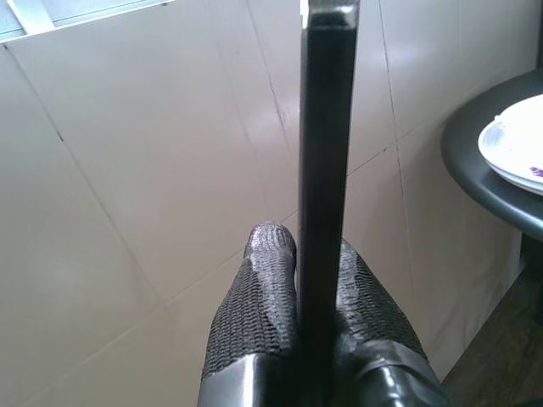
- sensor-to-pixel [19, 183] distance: 0.238 m
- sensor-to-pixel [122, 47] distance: 0.258 m
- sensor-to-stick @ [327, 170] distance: 0.057 m
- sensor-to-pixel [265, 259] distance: 0.072 m
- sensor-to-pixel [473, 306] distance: 0.848 m
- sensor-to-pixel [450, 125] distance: 0.536 m
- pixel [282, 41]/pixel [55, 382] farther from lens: pixel [282, 41]
